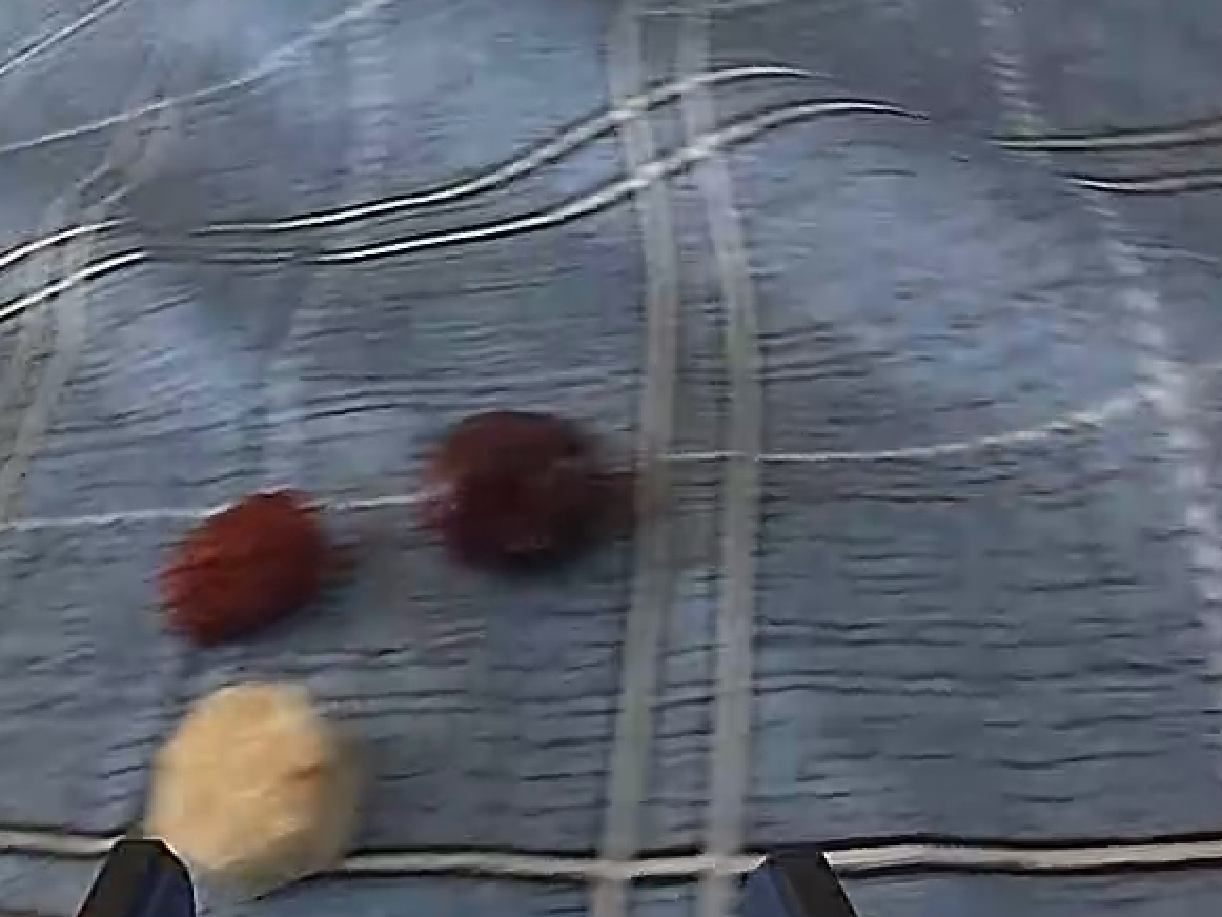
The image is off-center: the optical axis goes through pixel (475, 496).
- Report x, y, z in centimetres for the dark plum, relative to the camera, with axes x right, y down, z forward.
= [0.9, -0.7, 19.3]
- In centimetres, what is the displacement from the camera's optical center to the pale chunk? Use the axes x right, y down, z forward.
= [-2.9, 3.1, 17.7]
